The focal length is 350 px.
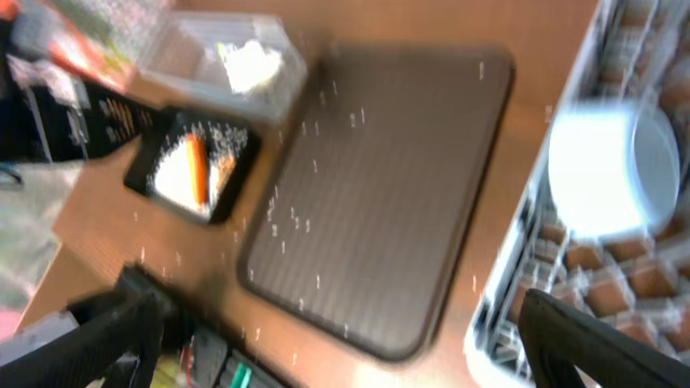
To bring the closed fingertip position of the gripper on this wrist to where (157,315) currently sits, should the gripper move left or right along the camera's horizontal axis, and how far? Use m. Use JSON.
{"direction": "left", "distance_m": 0.047}

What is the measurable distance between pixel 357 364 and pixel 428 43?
0.435m

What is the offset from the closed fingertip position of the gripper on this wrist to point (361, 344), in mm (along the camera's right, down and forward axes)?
(24, 143, 314)

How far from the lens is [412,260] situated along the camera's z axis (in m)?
0.411

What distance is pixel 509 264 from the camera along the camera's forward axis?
293 mm

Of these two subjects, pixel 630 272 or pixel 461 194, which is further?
pixel 461 194

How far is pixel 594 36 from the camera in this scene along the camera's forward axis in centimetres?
30.3

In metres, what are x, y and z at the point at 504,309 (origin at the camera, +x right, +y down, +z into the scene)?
(0.161, 0.117, 0.345)

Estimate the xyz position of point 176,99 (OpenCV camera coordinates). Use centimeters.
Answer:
(-34.9, -19.5, 73.5)

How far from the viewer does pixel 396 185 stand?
44.9 centimetres

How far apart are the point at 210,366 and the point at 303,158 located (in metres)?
0.313

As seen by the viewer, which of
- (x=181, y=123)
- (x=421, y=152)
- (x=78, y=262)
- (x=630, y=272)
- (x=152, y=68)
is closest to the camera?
(x=630, y=272)

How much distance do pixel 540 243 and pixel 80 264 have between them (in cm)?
86.9

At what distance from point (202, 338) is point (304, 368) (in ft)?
0.510

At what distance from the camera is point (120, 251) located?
66.8cm

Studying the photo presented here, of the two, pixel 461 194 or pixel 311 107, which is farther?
pixel 311 107

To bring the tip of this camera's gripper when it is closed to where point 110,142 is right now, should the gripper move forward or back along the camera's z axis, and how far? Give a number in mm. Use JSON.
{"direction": "forward", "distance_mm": 195}

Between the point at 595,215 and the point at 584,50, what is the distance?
14.8 cm

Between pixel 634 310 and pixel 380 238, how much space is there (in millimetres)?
252

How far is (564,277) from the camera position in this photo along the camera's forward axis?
13.09 inches

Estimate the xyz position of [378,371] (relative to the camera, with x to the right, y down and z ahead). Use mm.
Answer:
(42, 203, 394)

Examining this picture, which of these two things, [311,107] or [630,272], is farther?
[311,107]

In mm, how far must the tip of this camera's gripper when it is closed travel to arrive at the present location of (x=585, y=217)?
254

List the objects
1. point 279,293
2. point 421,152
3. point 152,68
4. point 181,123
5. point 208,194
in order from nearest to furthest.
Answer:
1. point 421,152
2. point 279,293
3. point 208,194
4. point 181,123
5. point 152,68

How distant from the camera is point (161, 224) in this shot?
0.634 metres

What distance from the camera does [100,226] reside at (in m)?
0.722

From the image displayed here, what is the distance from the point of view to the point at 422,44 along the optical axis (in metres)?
0.499
